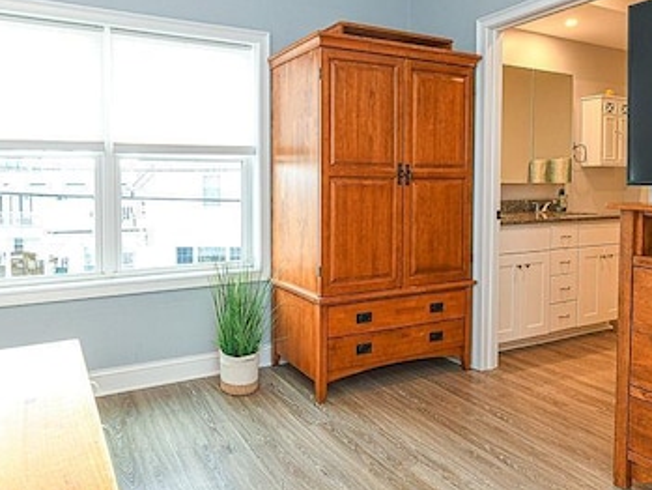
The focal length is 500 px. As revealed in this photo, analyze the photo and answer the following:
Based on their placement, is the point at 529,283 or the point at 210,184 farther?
the point at 529,283

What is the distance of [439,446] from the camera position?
8.22ft

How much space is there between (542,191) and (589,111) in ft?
2.76

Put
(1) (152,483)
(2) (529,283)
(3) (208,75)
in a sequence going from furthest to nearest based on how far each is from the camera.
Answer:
(2) (529,283) > (3) (208,75) > (1) (152,483)

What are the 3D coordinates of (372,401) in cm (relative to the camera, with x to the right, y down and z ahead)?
(24, 86, 296)

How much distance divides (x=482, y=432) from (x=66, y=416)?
6.80 ft

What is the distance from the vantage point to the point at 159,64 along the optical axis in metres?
2.84

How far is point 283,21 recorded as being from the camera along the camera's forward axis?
3149 millimetres

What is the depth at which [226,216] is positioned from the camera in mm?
3230

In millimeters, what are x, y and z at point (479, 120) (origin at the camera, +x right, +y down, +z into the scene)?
(973, -823, 3318)

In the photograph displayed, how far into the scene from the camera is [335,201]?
2.79 m

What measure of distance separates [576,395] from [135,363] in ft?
8.43

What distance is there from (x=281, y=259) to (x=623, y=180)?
3.89m

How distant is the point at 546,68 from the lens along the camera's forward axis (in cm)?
455

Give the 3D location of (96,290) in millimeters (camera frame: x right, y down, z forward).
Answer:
(-1318, 256, 2740)

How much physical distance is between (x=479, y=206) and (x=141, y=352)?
7.63 ft

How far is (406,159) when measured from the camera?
118 inches

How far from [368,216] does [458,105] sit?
3.09ft

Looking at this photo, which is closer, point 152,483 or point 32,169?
point 152,483

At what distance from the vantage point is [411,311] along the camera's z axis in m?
3.16

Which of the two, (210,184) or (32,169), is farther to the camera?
(210,184)

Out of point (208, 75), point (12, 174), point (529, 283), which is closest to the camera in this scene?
point (12, 174)

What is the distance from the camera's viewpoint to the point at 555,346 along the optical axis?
411cm
